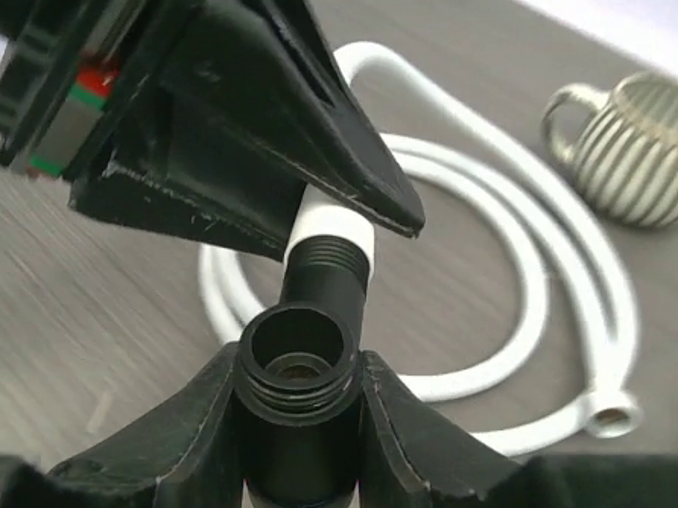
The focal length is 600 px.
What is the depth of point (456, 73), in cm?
53.6
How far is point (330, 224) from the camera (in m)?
0.15
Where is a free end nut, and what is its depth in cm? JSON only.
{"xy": [614, 411], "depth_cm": 30.0}
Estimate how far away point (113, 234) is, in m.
0.37
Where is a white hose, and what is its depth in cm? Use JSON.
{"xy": [540, 209], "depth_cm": 40.9}
